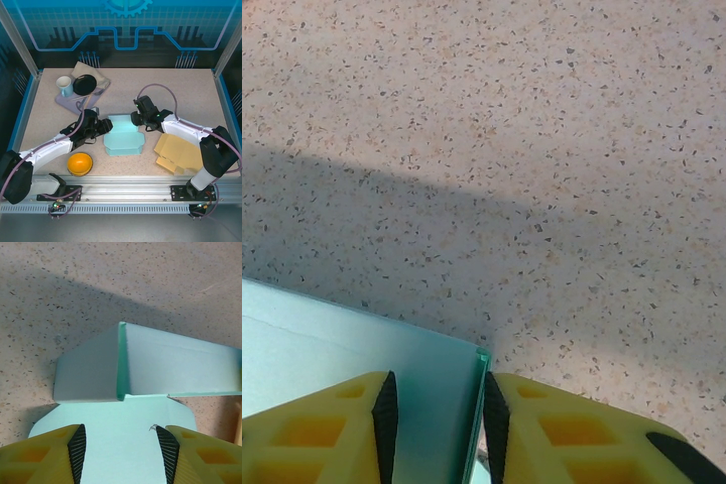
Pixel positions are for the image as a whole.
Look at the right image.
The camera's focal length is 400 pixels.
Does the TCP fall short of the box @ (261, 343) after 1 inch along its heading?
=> no
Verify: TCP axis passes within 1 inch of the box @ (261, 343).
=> no
